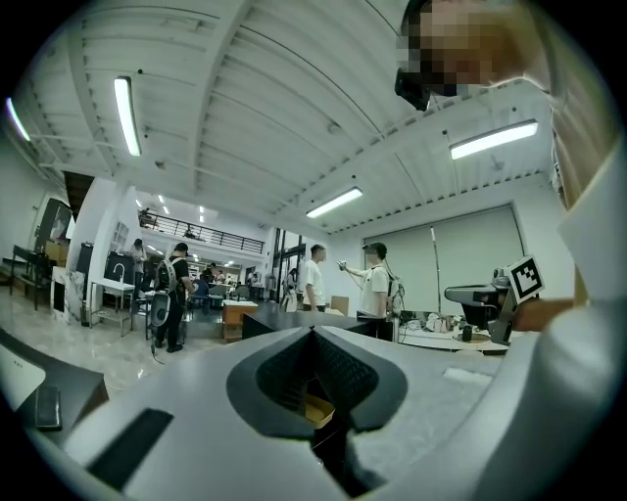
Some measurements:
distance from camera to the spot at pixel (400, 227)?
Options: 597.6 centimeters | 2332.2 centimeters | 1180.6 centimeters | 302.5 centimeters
302.5 centimeters
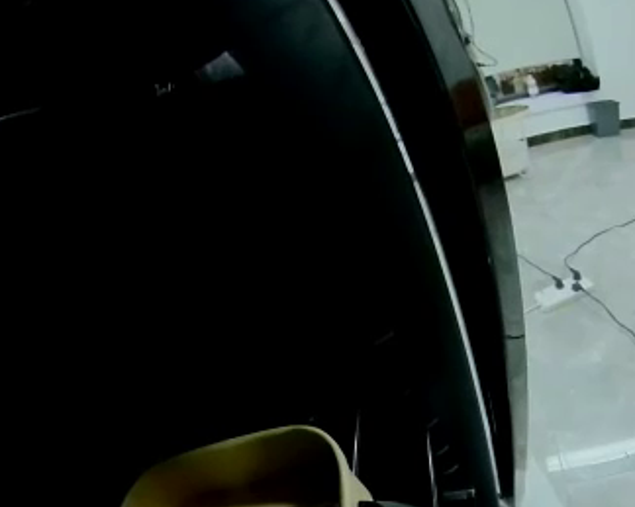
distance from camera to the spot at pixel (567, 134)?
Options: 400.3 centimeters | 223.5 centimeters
223.5 centimeters
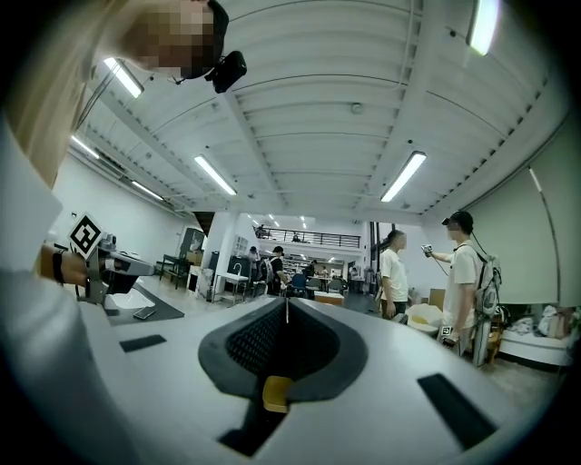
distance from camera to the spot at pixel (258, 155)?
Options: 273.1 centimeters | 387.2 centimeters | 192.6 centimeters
192.6 centimeters
